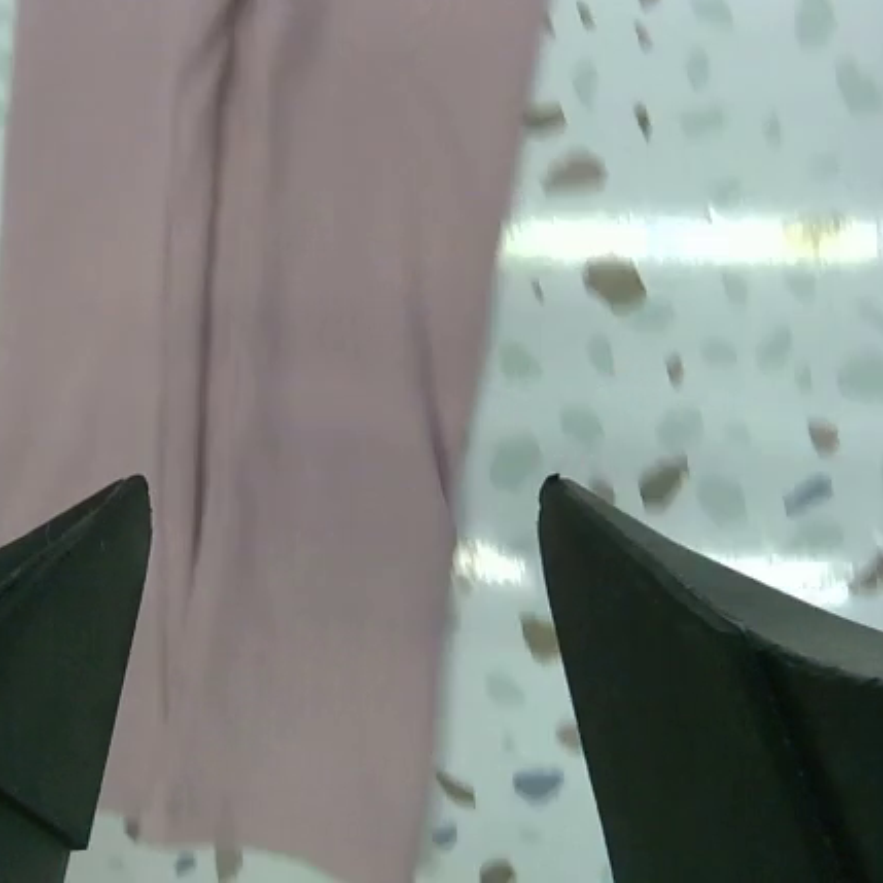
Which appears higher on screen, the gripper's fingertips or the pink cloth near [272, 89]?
In the photo, the pink cloth near [272, 89] appears higher than the gripper's fingertips.
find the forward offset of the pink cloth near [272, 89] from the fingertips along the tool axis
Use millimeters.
185 millimeters more.
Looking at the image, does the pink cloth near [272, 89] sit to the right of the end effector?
no
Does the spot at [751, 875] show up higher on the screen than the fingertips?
No.
